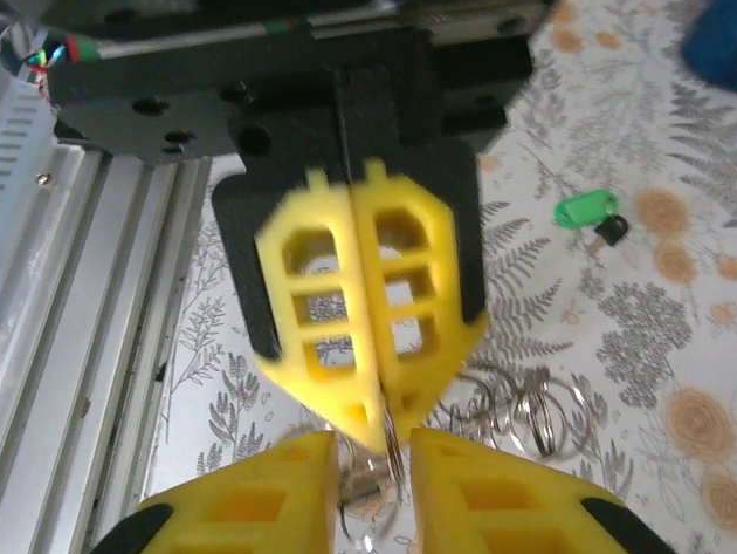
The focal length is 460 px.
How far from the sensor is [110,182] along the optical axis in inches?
11.99

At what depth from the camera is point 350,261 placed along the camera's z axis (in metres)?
0.090

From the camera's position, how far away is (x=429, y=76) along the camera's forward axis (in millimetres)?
89

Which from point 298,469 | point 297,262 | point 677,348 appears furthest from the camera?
point 677,348

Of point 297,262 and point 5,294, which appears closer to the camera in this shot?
point 297,262

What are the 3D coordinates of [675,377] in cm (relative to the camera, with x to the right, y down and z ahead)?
(18.7, 6.1, 27.5)

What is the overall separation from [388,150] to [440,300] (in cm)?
3.3

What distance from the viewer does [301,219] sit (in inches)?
3.50

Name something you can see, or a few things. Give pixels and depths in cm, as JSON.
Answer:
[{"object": "green-headed key", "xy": [586, 211], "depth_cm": 31.4}]

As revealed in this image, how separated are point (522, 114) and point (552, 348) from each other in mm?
187

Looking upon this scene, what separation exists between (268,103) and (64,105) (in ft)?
0.120

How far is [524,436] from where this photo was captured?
0.837 feet

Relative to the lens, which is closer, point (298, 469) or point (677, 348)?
point (298, 469)

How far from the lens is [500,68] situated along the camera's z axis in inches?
4.28

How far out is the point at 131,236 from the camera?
29.1 centimetres

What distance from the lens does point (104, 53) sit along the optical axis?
0.083 meters

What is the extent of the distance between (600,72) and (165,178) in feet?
1.171

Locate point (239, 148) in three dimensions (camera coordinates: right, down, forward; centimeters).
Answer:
(-2.6, -2.6, 9.2)
